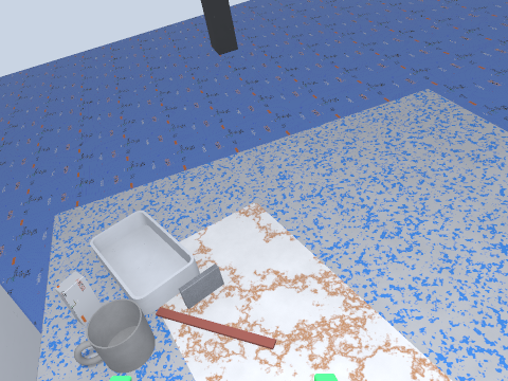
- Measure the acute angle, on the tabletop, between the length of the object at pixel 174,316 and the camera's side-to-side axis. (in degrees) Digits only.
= 22
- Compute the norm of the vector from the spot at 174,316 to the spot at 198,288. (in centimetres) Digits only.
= 5.8
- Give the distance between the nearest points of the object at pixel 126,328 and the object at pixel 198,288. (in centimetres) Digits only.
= 6.4
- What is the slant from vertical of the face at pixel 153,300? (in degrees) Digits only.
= 0
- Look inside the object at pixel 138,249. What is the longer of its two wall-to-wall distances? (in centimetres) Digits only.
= 19.6
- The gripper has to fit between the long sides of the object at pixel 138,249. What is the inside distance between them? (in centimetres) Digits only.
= 10.9
